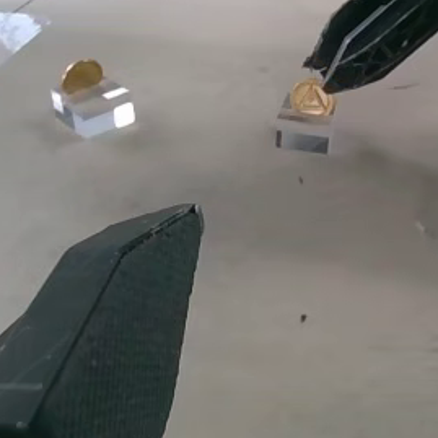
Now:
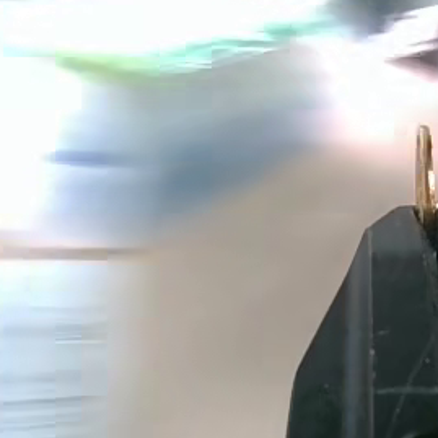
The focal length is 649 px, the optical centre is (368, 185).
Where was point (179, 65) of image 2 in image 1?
out of view
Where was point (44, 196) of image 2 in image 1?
out of view
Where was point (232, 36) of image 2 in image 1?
out of view
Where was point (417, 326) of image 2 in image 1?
on the gripper
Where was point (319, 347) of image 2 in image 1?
on the gripper
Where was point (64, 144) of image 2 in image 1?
out of view
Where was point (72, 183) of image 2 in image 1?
out of view
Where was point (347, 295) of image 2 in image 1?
on the gripper
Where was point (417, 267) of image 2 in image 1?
on the gripper
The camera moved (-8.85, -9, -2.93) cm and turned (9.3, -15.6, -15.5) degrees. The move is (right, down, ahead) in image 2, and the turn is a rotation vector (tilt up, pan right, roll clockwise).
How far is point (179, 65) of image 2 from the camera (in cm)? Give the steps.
In image 1: out of view, so can't triangulate
Estimated depth: about 40.5 cm
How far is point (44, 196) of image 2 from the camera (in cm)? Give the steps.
In image 1: out of view, so can't triangulate
Estimated depth: about 35.2 cm
